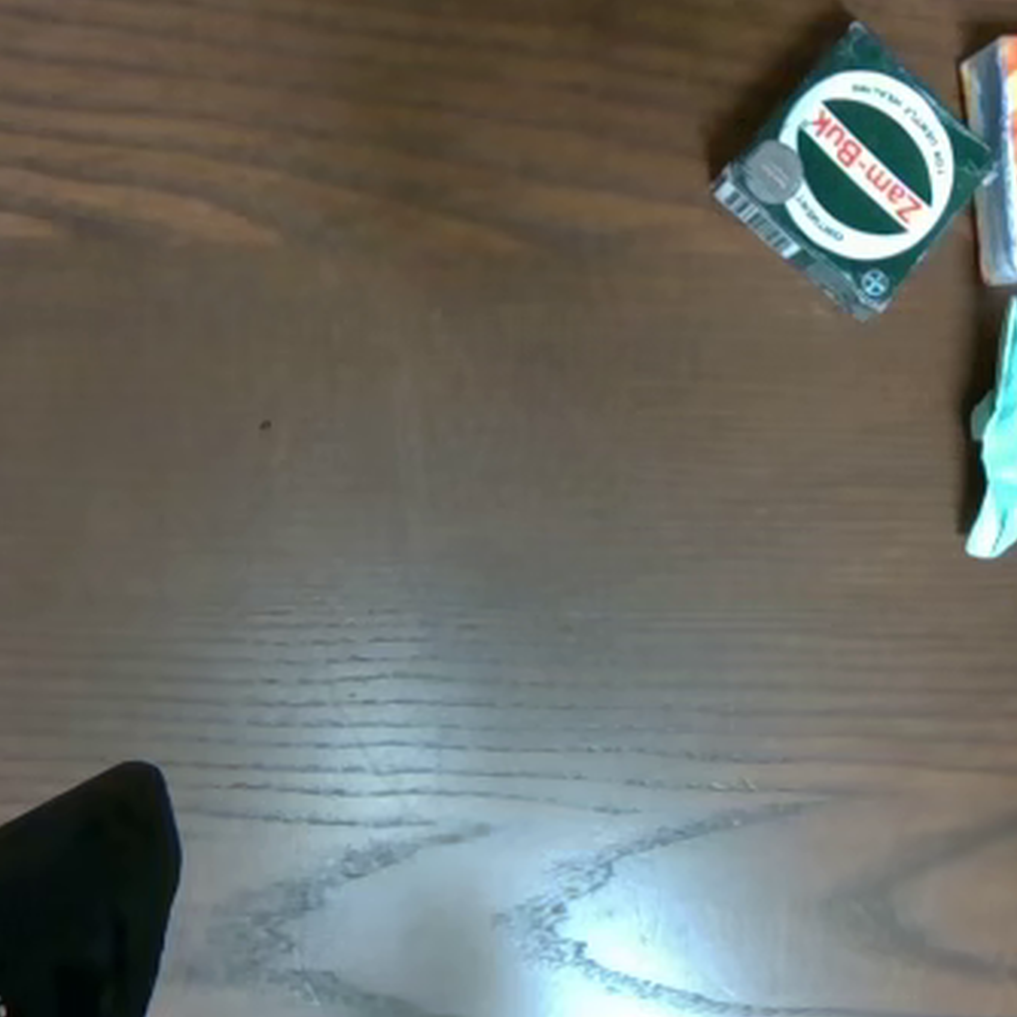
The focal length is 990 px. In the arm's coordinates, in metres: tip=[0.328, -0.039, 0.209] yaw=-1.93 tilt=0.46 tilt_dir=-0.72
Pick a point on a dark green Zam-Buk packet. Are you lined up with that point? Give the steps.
Dark green Zam-Buk packet: pixel (857, 178)
Where the gripper would land: (516, 562)
Error right in the picture: about 0.099 m
Error up in the picture: about 0.118 m
Picture right, in the arm's axes = (cos(yaw), sin(yaw)) = (cos(-1.93), sin(-1.93)) = (-0.352, -0.936)
Picture up, in the arm's axes = (-sin(yaw), cos(yaw)) = (0.936, -0.352)
Move = error right * picture right + error up * picture up = 0.099 * (-0.352, -0.936) + 0.118 * (0.936, -0.352) = (0.076, -0.134) m
Target = tip + move = (0.328, -0.039) + (0.076, -0.134) = (0.404, -0.173) m
Length of the move = sqrt(0.076^2 + (-0.134)^2) = 0.154 m
Lined up (within 0.02 m)? 0.154 >= 0.02, so no
